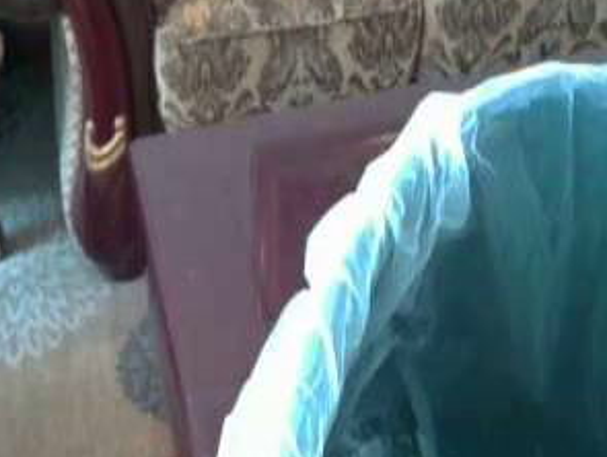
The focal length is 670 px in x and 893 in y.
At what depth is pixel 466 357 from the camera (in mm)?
308

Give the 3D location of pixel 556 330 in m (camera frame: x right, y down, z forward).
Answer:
(0.112, 0.035, 0.313)

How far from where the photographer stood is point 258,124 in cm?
94.4

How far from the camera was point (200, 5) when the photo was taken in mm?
1282

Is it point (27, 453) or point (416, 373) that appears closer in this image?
point (416, 373)

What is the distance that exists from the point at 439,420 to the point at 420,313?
0.05 metres

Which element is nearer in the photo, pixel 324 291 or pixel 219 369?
pixel 324 291

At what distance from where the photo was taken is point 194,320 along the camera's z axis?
2.280 ft

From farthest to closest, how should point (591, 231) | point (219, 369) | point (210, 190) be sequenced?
point (210, 190), point (219, 369), point (591, 231)

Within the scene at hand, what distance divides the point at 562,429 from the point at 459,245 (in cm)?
10.7

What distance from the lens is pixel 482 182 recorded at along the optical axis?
0.894ft

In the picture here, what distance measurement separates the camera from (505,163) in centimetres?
27.5

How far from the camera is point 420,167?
0.818ft

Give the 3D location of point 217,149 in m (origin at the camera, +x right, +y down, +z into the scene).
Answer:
(-0.117, -0.078, 0.896)

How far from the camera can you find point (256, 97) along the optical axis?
131.4cm

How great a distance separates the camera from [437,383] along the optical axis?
0.31 metres

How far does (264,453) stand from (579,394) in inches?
7.58

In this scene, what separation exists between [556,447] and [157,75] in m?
1.07

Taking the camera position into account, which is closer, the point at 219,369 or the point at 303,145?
the point at 219,369

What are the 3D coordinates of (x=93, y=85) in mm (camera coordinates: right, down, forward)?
(-401, -205, 1266)

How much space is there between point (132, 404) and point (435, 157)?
1.12 metres

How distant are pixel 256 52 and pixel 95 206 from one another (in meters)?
0.40

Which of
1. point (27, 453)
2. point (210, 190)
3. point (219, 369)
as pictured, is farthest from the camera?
point (27, 453)
